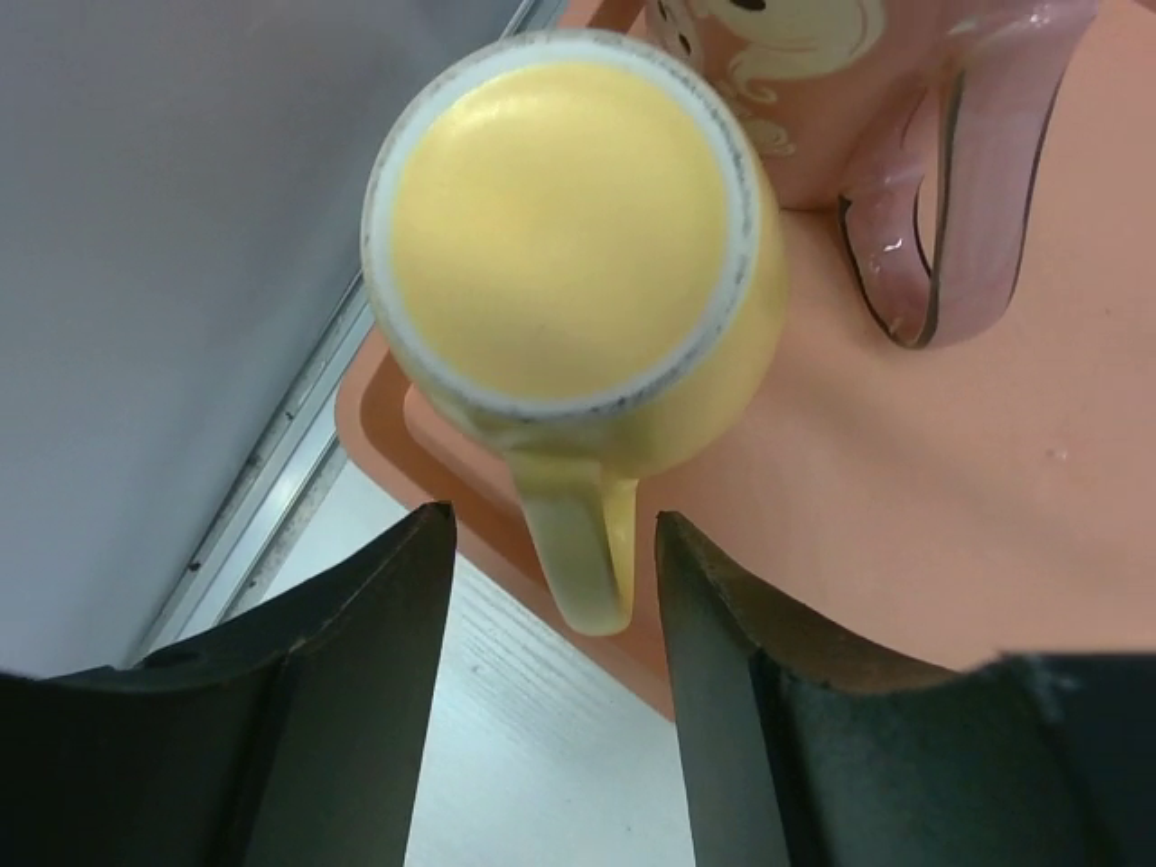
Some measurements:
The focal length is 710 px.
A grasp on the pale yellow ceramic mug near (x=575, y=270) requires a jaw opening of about 6 cm.
